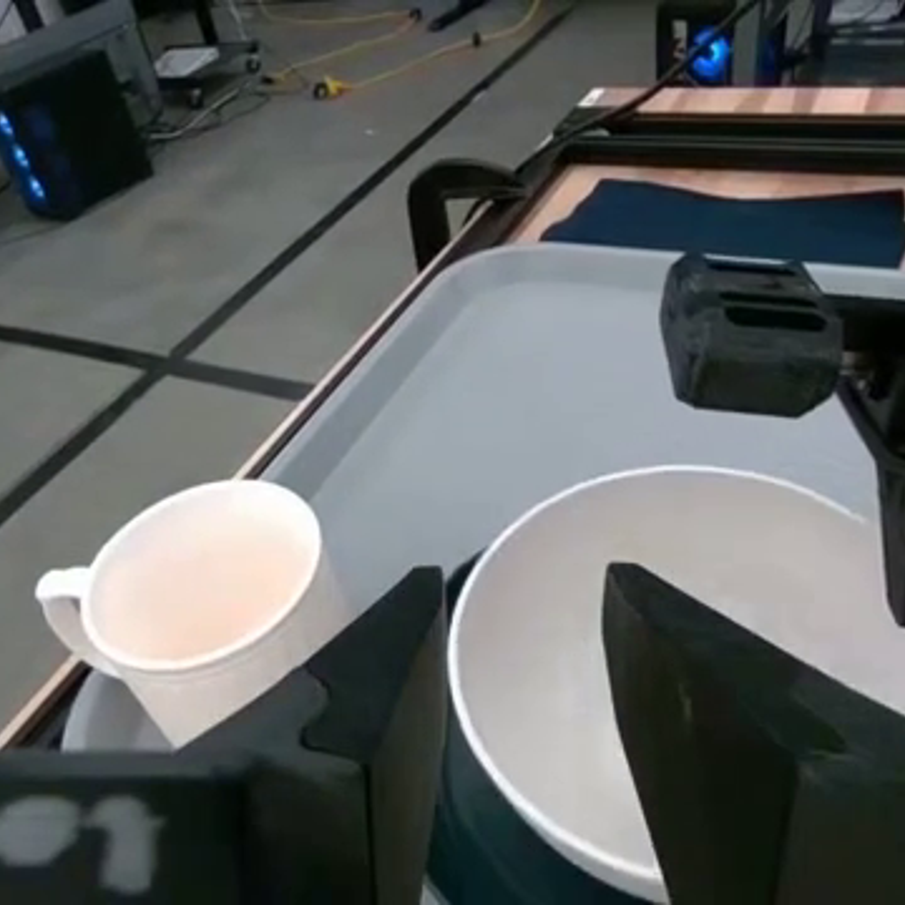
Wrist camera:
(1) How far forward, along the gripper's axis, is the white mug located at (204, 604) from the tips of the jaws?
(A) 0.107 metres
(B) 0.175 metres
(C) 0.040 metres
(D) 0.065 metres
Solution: B
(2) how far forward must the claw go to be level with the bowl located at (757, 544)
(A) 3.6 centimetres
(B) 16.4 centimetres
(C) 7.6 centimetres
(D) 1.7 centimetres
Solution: B
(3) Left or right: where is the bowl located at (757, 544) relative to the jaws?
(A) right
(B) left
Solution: A
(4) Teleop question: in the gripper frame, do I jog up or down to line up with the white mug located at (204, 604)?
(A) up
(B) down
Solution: B
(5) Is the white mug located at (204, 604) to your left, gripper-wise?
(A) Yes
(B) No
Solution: A
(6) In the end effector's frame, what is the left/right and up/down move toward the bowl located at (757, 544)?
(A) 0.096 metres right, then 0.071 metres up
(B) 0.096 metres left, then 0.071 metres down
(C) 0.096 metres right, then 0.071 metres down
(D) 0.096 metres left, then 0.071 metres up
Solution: C
